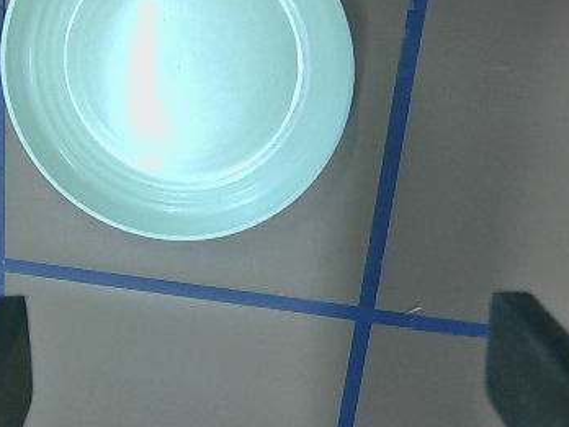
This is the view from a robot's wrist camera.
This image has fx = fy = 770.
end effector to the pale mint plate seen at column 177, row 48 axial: 29 cm.
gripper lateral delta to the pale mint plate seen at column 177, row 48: 3 cm left.
